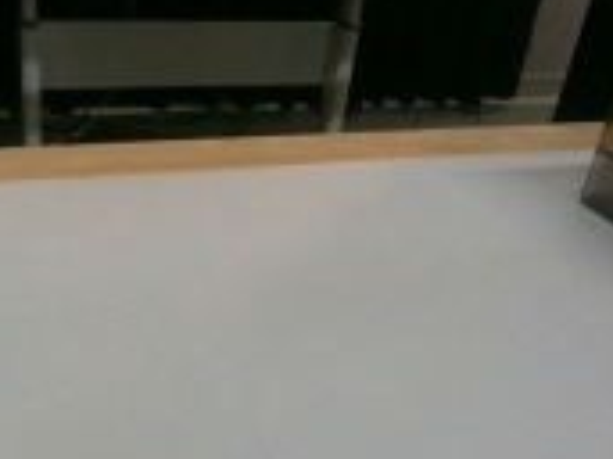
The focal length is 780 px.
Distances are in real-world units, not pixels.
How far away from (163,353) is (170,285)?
0.169 feet

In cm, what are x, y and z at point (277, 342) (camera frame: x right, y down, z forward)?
(-1.2, 4.6, 31.6)

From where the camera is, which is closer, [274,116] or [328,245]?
[328,245]

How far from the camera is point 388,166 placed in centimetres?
50.9

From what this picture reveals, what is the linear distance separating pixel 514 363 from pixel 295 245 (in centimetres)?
12.2

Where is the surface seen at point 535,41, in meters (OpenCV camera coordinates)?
(0.810, -0.669, 2.984)

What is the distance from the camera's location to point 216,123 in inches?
88.66

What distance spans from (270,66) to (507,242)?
1584 millimetres

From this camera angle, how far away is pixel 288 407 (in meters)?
0.281

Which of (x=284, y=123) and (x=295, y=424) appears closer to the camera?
(x=295, y=424)

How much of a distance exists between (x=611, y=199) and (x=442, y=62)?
7.750 ft

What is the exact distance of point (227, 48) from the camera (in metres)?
1.889

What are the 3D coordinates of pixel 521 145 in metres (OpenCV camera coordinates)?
(0.159, -0.062, 0.617)

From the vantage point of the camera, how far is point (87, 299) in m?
0.323

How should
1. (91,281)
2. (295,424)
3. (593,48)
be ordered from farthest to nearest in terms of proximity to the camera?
(593,48)
(91,281)
(295,424)

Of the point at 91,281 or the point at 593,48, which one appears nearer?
the point at 91,281

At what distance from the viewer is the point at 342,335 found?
32.8 centimetres

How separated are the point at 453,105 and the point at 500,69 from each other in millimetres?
218

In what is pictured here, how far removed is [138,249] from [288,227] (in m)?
0.083

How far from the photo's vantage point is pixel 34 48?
1.655 m

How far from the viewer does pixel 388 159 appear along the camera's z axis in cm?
51.8

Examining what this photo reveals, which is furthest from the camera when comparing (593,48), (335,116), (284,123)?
(284,123)

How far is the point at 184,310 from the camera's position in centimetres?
32.7
